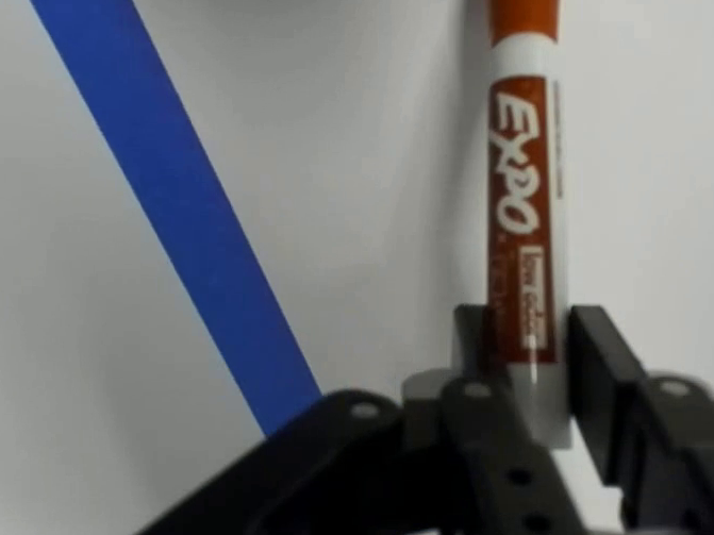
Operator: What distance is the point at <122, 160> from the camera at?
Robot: approx. 220 mm
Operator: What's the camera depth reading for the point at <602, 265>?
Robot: approx. 237 mm
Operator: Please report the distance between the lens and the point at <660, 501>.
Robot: approx. 113 mm
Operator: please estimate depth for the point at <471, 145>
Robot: approx. 219 mm
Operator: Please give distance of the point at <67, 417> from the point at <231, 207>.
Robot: approx. 94 mm
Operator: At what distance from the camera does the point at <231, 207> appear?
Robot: approx. 228 mm
